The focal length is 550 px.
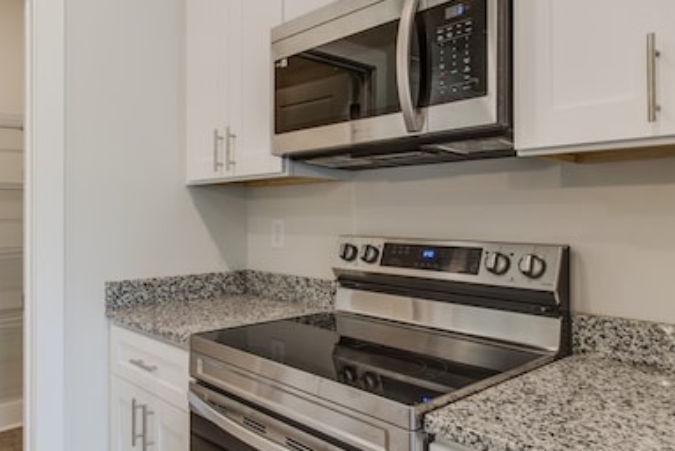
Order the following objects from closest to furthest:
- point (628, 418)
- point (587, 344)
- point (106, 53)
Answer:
1. point (628, 418)
2. point (587, 344)
3. point (106, 53)

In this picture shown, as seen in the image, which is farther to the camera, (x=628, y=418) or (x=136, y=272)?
(x=136, y=272)

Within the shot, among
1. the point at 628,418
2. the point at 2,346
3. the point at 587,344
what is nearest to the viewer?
the point at 628,418

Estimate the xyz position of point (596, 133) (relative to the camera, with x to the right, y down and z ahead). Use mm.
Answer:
(500, -182, 1109)

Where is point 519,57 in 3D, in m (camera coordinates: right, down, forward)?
(0.39, -0.37, 1.22)

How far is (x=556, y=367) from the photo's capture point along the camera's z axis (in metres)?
1.31

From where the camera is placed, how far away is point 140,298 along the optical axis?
6.88 ft

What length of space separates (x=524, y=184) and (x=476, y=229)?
0.19 m

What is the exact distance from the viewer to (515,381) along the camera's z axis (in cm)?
120

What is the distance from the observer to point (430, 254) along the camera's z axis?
167 cm

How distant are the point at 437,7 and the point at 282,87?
0.59 metres

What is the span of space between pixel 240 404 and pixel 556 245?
0.89 m

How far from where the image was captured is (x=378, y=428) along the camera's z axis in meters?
1.06

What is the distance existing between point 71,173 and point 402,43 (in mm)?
1282

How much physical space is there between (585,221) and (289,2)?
107cm

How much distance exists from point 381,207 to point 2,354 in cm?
255

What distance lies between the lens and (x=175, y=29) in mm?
2191

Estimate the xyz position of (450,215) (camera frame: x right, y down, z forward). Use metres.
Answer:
(0.34, -0.03, 1.73)

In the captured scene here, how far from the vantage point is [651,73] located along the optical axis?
103cm

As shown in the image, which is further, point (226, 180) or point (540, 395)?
point (226, 180)

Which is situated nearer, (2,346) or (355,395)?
(355,395)

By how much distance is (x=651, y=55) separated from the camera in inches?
40.6

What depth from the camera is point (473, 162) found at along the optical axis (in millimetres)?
1665
